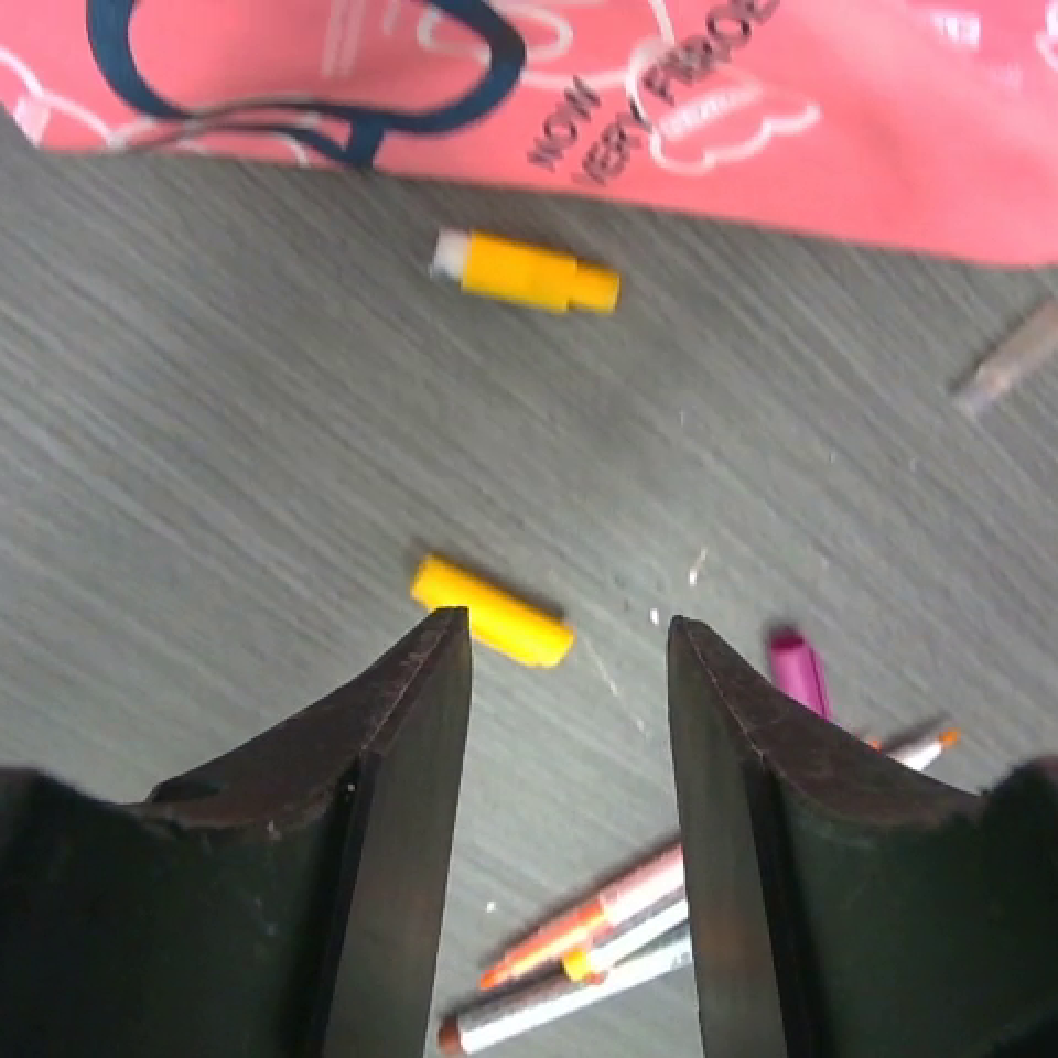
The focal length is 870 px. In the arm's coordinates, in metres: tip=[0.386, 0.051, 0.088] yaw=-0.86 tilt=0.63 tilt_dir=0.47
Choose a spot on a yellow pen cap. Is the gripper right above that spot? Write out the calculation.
Yellow pen cap: at (512, 627)
Going straight down, the gripper lands at: (518, 522)
Gap right in the image ≈ -0.004 m
Gap up in the image ≈ -0.024 m
Image right, in the arm's axes = (cos(yaw), sin(yaw)) = (cos(-0.86), sin(-0.86)) = (0.652, -0.758)
Image up, in the arm's axes = (-sin(yaw), cos(yaw)) = (0.758, 0.652)
Move = gap right × image right + gap up × image up = -0.004 × (0.652, -0.758) + (-0.024) × (0.758, 0.652) = (-0.021, -0.013) m
Target = tip + move = (0.386, 0.051) + (-0.021, -0.013) = (0.365, 0.038) m
Length of the move = √((-0.021)² + (-0.013)²) = 0.025 m
Lined up (within 0.02 m)? 0.025 ≥ 0.02, so no
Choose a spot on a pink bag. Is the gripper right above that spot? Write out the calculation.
Pink bag: at (986, 131)
Going straight down, the gripper lands at: (518, 522)
Gap right in the image ≈ 0.072 m
Gap up in the image ≈ 0.083 m
Image right, in the arm's axes = (cos(yaw), sin(yaw)) = (cos(-0.86), sin(-0.86)) = (0.652, -0.758)
Image up, in the arm's axes = (-sin(yaw), cos(yaw)) = (0.758, 0.652)
Move = gap right × image right + gap up × image up = 0.072 × (0.652, -0.758) + 0.083 × (0.758, 0.652) = (0.110, 0.000) m
Target = tip + move = (0.386, 0.051) + (0.110, 0.000) = (0.496, 0.051) m
Length of the move = √(0.110² + 0.000²) = 0.110 m
Lined up (within 0.02 m)? 0.110 ≥ 0.02, so no
